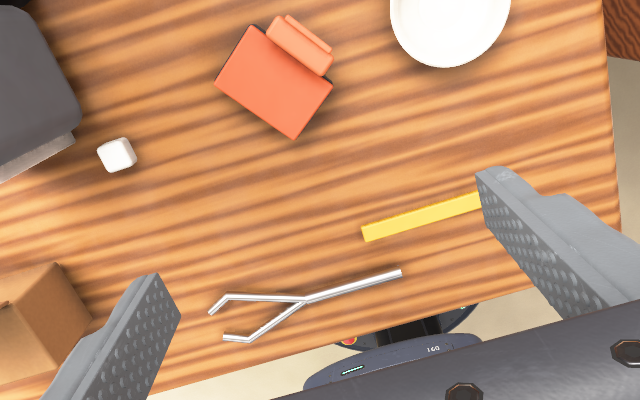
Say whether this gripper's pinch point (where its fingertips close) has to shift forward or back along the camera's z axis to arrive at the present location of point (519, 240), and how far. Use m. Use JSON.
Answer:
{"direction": "back", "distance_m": 0.038}

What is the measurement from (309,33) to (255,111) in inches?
3.65

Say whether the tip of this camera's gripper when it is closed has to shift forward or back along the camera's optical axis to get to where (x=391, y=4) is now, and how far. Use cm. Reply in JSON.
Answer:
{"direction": "forward", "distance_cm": 25.6}

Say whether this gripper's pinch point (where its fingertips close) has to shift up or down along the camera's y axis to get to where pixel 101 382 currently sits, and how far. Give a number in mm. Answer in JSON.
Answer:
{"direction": "down", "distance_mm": 29}

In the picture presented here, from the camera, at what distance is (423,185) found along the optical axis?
0.516 meters

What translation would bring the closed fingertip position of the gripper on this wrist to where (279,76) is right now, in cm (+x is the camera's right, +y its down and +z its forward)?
(-3.8, -13.5, 28.0)

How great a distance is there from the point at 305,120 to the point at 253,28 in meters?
0.097

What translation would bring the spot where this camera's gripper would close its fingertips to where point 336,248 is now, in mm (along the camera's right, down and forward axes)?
(20, 42, 390)

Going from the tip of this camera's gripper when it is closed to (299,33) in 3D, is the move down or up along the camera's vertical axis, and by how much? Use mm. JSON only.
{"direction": "up", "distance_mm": 164}

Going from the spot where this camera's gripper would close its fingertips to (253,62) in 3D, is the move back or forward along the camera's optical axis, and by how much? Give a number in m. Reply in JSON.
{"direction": "forward", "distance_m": 0.275}

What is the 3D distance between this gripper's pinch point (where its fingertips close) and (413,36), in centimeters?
35.0

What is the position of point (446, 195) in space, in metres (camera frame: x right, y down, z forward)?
(0.145, -0.005, 0.522)

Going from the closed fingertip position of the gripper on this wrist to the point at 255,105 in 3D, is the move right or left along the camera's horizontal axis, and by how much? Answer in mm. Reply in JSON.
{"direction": "left", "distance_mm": 63}

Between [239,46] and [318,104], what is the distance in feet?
0.300

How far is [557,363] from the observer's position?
57 mm

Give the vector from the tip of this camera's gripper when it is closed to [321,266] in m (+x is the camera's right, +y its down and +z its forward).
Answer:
(0.002, 0.064, 0.399)

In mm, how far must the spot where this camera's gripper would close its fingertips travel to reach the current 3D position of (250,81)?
317

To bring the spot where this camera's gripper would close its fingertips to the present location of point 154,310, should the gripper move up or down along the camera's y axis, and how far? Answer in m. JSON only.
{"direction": "down", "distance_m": 0.019}

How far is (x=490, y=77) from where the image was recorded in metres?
0.472

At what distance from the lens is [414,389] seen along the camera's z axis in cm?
6.0
